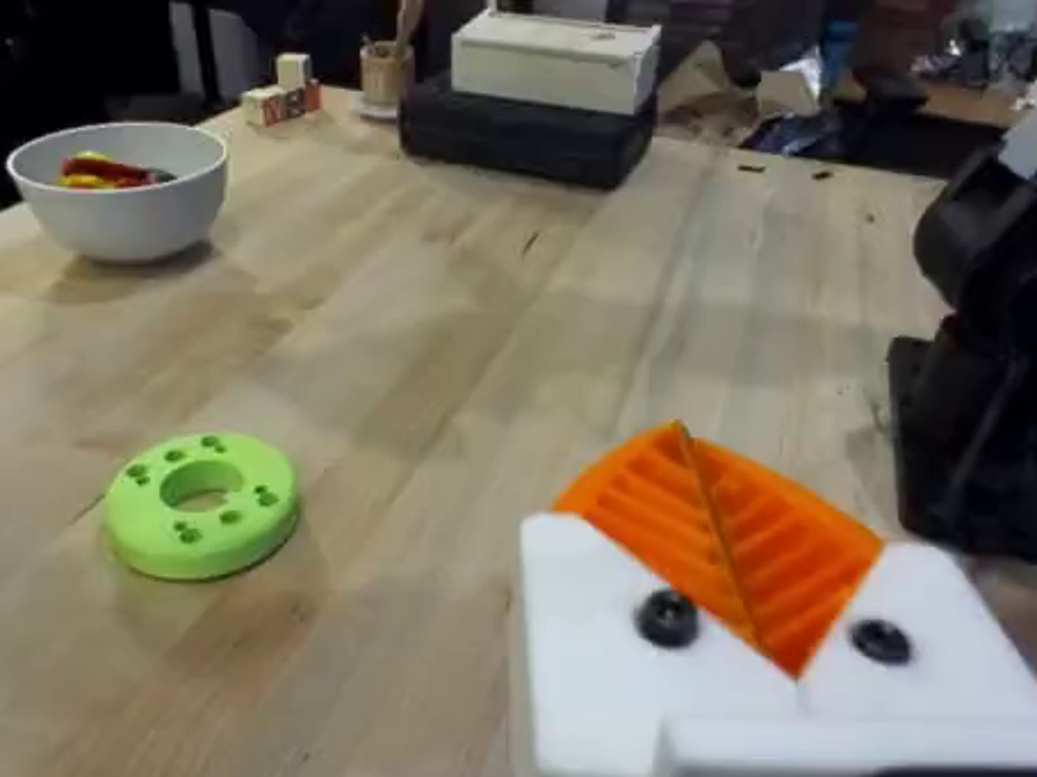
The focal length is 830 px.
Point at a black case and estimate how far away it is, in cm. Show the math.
Pixel: (523, 126)
Edges: (400, 118), (647, 143)
Span in pixels = sqrt((647 - 400)^2 + (143 - 118)^2) = 248 px
True span ≈ 24.7 cm
Depth = focal length * true span / span in pixels = 830 * 24.7 / 248 = 82.7 cm
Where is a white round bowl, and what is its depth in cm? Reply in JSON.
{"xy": [115, 187], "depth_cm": 60.5}
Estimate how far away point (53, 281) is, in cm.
60.0
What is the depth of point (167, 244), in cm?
60.0
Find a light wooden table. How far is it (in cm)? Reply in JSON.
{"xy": [511, 297], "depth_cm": 60.9}
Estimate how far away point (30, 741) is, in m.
0.306
